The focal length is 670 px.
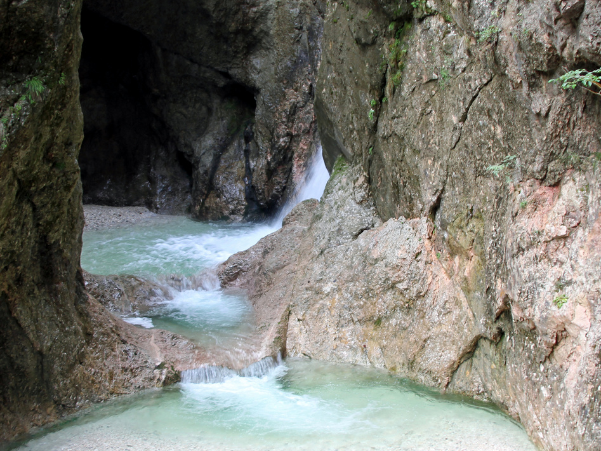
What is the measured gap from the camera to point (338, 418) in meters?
6.78

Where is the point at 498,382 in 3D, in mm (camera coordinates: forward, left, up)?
(6864, -2031, -1608)

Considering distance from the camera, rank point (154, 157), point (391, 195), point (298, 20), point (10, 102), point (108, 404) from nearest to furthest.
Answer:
point (10, 102), point (108, 404), point (391, 195), point (298, 20), point (154, 157)

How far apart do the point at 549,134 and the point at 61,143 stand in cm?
478

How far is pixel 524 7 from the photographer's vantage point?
6.30 metres

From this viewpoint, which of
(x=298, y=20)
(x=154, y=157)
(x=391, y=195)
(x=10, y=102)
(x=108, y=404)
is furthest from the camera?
(x=154, y=157)

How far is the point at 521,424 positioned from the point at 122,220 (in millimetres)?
14569

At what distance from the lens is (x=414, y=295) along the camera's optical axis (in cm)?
820

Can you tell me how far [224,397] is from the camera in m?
7.59

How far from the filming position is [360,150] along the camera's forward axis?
34.1ft

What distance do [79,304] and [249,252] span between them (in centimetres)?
462

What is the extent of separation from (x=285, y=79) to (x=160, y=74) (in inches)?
167

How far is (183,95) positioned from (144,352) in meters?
13.0

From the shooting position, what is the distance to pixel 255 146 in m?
18.5

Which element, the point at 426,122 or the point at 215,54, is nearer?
the point at 426,122

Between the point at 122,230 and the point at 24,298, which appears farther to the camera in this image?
the point at 122,230

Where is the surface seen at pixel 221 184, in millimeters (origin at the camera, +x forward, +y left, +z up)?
(18955, 2227, 1134)

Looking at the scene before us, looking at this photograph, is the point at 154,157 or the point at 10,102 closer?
the point at 10,102

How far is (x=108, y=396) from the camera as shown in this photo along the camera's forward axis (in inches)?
291

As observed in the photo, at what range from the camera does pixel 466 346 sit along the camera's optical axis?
7.41 m

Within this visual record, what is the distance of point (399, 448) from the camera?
5975 millimetres

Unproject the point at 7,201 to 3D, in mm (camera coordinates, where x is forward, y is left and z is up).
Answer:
(6191, 2695, 222)

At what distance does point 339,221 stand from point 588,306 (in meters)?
5.06
